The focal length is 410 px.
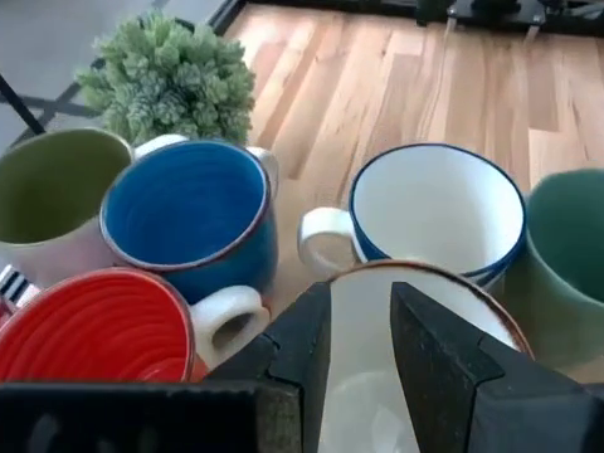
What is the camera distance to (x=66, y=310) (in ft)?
0.624

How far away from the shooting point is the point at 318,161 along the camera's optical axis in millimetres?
426

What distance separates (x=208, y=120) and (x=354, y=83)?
0.239 metres

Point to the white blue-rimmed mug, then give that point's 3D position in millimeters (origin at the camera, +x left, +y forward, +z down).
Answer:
[438,206], at (-70, 203, -10)

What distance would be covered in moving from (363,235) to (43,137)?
8.70 inches

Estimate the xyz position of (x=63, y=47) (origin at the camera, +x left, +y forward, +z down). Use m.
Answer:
(1.282, 2.274, -0.968)

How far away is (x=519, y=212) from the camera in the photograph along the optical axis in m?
0.188

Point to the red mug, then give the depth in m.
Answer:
[88, 334], 0.202 m

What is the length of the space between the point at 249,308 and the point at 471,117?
0.371 m

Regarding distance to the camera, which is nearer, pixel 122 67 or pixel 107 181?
pixel 107 181

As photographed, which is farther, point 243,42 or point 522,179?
point 243,42

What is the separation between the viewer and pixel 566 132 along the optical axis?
42.3 centimetres

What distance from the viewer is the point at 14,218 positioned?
0.257 metres

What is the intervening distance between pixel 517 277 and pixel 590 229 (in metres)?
0.061

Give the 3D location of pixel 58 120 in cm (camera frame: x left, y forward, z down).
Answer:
(109.1, 189.6, -47.8)

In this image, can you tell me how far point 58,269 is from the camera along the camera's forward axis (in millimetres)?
234

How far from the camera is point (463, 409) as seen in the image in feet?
0.201

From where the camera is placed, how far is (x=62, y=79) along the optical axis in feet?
6.865

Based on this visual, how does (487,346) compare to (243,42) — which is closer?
(487,346)
